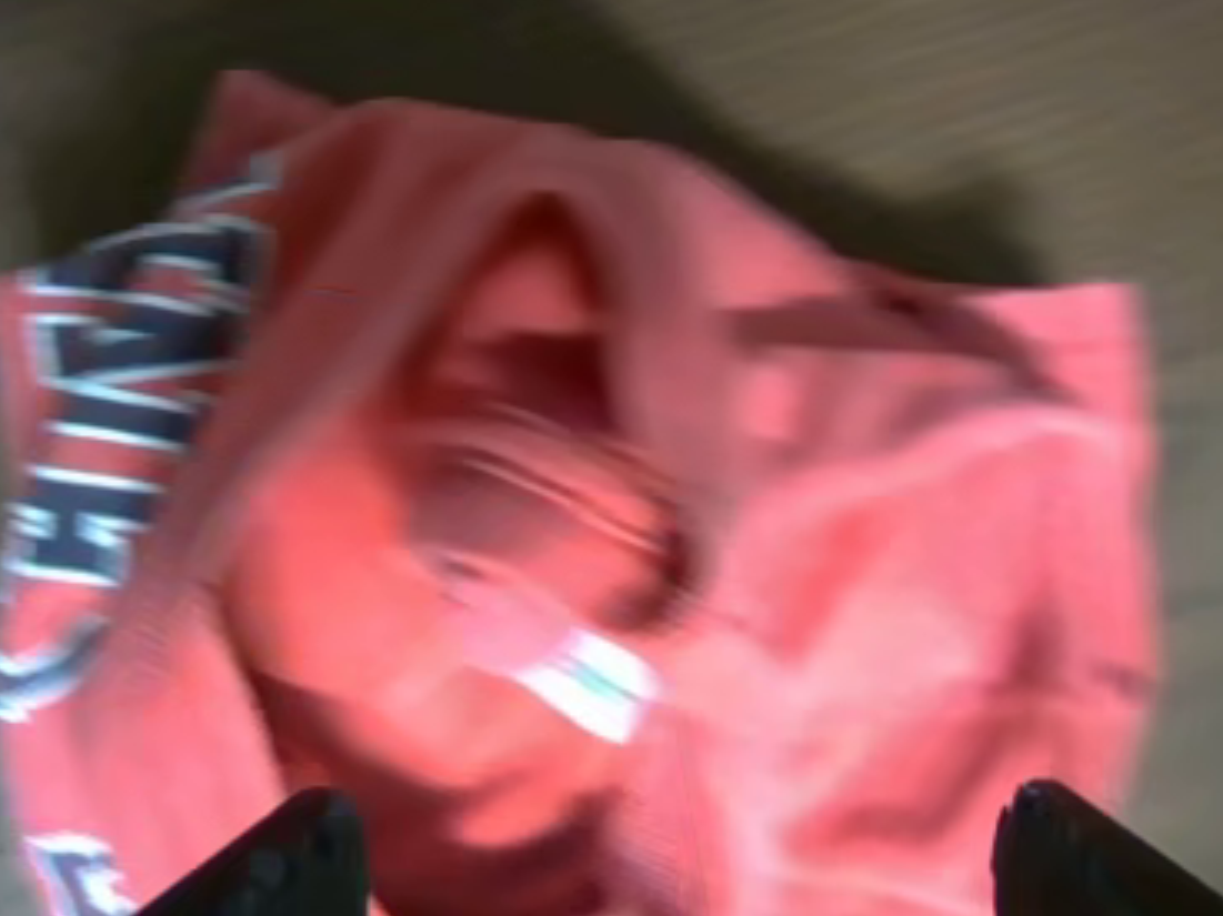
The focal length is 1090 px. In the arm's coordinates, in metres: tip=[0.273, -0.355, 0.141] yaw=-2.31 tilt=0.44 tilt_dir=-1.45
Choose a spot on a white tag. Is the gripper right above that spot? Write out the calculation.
White tag: pixel (598, 684)
Going straight down, the gripper lands at: (529, 609)
Error right in the picture ≈ 0.013 m
Error up in the picture ≈ -0.016 m
Picture right, in the arm's axes = (cos(yaw), sin(yaw)) = (cos(-2.31), sin(-2.31)) = (-0.674, -0.739)
Picture up, in the arm's axes = (-sin(yaw), cos(yaw)) = (0.739, -0.674)
Move = error right × picture right + error up × picture up = 0.013 × (-0.674, -0.739) + (-0.016) × (0.739, -0.674) = (-0.021, 0.001) m
Target = tip + move = (0.273, -0.355) + (-0.021, 0.001) = (0.252, -0.354) m
Length of the move = √((-0.021)² + 0.001²) = 0.021 m
Lined up (within 0.02 m)? 0.021 ≥ 0.02, so no
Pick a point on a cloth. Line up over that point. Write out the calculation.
Cloth: pixel (578, 521)
Going straight down, the gripper lands at: (529, 609)
Error right in the picture ≈ 0.008 m
Error up in the picture ≈ 0.013 m
Picture right, in the arm's axes = (cos(yaw), sin(yaw)) = (cos(-2.31), sin(-2.31)) = (-0.674, -0.739)
Picture up, in the arm's axes = (-sin(yaw), cos(yaw)) = (0.739, -0.674)
Move = error right × picture right + error up × picture up = 0.008 × (-0.674, -0.739) + 0.013 × (0.739, -0.674) = (0.004, -0.015) m
Target = tip + move = (0.273, -0.355) + (0.004, -0.015) = (0.277, -0.370) m
Length of the move = √(0.004² + (-0.015)²) = 0.016 m
Lined up already (within 0.02 m)? 0.016 < 0.02, so yes
